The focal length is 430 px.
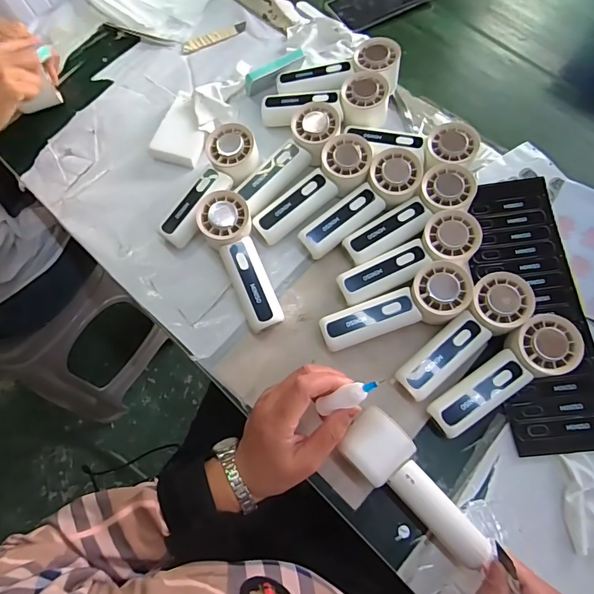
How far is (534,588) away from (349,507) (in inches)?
6.24

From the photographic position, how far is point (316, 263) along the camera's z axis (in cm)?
50.1

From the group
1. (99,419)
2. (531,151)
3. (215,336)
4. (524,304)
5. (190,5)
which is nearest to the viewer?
(524,304)

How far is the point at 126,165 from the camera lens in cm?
55.0

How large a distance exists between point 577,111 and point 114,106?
63.4 cm

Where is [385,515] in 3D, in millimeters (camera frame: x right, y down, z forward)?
(84, 210, 410)

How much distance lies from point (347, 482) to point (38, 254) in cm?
54.7

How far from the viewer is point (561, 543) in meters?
0.397

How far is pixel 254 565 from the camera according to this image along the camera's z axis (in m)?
0.290

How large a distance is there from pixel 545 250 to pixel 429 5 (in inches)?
17.48

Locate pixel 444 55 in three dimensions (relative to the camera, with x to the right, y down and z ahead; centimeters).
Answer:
(21.4, -35.0, 62.0)

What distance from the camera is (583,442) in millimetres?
421

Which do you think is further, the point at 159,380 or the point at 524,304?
the point at 159,380

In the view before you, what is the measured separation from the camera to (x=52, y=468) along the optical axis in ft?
3.623

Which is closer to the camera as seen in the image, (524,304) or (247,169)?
(524,304)

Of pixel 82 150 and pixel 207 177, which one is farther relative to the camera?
pixel 82 150

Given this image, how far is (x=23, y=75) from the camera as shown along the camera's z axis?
492 mm

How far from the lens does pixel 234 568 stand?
0.281m

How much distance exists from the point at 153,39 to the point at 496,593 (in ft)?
2.473

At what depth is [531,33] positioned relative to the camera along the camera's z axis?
24.77 inches

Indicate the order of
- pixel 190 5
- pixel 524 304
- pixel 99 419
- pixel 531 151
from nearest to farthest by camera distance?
pixel 524 304
pixel 531 151
pixel 190 5
pixel 99 419

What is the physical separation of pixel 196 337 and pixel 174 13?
482mm

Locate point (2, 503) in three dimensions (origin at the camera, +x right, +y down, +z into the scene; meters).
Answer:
(-0.757, 0.531, 1.102)
